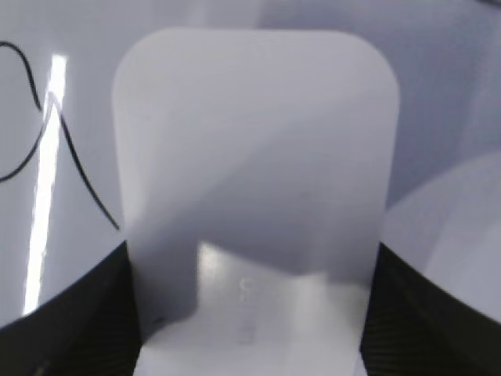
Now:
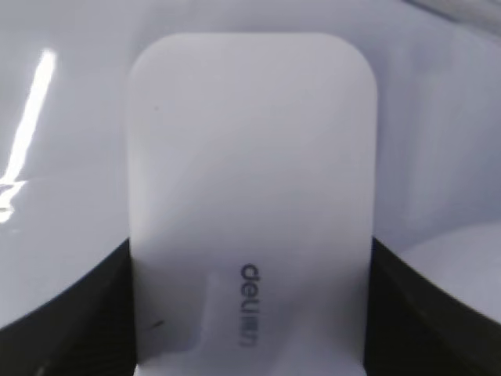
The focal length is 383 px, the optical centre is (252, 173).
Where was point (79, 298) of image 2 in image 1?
on the gripper
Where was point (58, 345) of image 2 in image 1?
on the gripper
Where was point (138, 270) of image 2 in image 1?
on the gripper
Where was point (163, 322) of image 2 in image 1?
moved
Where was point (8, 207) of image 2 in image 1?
out of view
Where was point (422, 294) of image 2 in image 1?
on the gripper
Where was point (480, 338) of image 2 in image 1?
on the gripper
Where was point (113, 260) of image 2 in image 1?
on the gripper
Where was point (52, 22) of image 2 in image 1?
out of view
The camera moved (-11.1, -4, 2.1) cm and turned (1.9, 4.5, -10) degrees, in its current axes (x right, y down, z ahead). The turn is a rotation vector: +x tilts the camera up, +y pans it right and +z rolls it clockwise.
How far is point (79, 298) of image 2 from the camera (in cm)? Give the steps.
Same point in image 1: it moves with the camera, so can't triangulate
Depth ~ 8.1 cm
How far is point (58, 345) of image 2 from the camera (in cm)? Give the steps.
Same point in image 1: it moves with the camera, so can't triangulate
Depth ~ 6.4 cm
